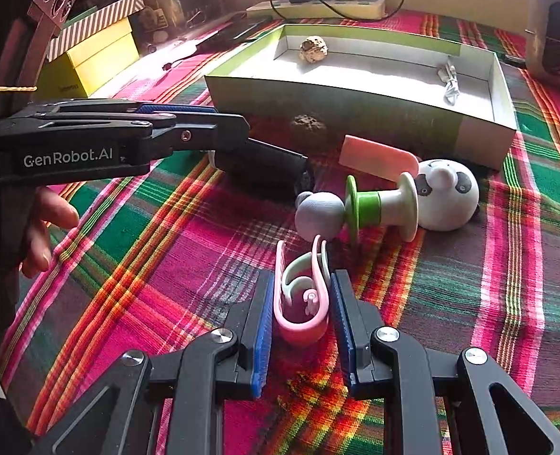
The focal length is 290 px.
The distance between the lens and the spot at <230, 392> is 7 centimetres.
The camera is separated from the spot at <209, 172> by 20 centimetres.
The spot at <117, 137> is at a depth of 8 centimetres.
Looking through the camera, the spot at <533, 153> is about 16 centimetres away.
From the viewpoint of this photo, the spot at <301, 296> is 11 centimetres away.
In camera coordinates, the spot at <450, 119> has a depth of 15 centimetres.
